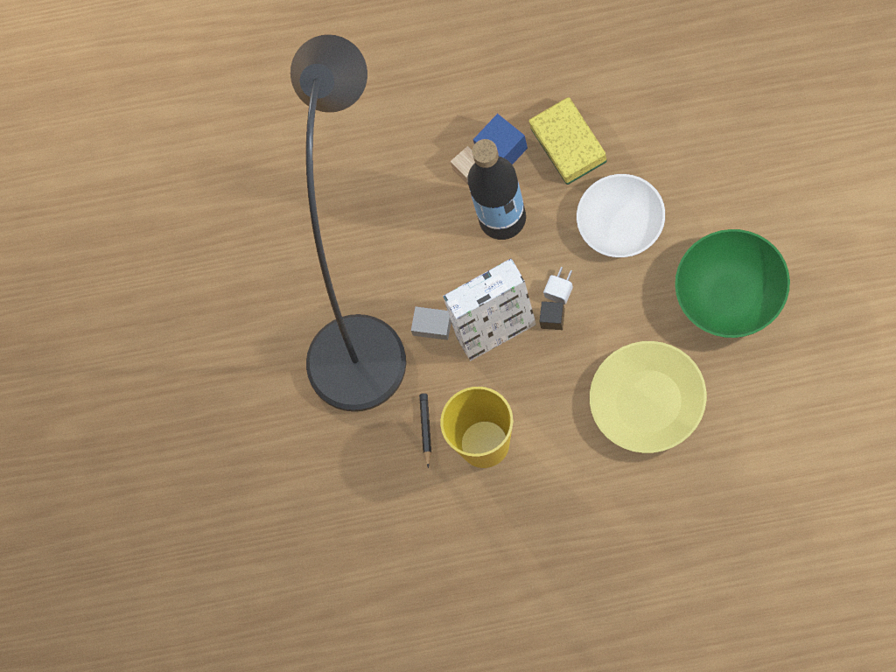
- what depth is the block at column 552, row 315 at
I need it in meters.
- 4.38 meters.
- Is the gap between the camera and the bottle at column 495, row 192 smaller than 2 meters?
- No.
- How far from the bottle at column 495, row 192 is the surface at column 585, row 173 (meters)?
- 0.19 meters.
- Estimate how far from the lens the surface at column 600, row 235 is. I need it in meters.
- 4.43 meters.
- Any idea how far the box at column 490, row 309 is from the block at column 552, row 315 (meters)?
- 0.13 meters.
